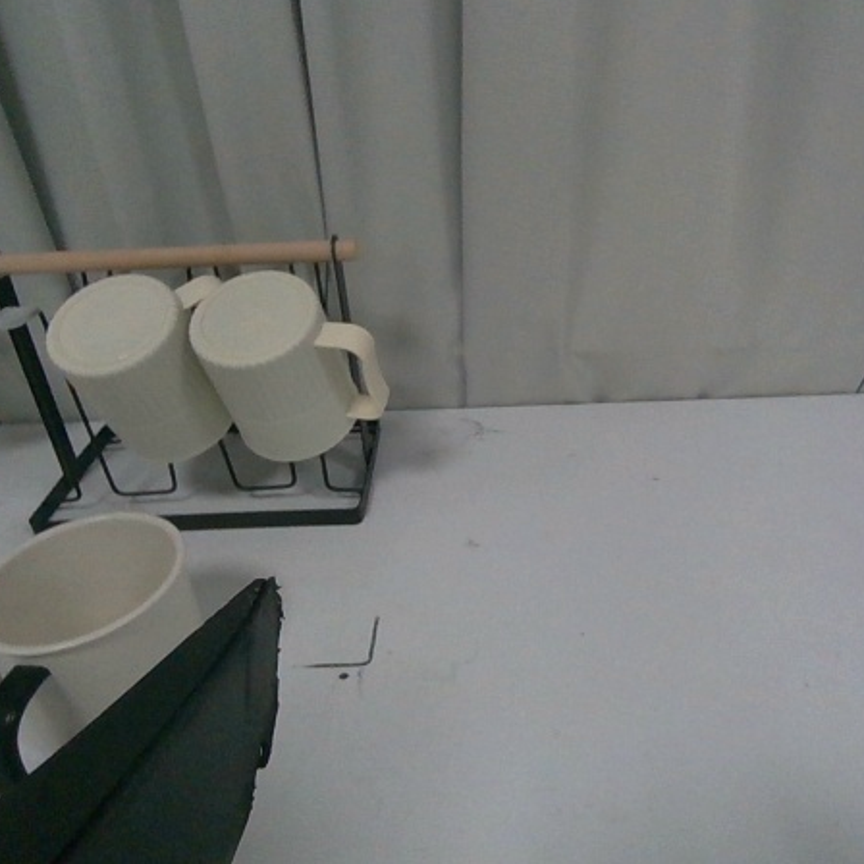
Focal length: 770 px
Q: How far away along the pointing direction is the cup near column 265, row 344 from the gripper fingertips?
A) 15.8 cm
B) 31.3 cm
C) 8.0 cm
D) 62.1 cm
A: B
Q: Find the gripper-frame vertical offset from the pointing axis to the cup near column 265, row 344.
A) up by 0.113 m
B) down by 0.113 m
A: B
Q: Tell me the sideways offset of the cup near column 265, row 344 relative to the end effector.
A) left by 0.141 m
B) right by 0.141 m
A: A
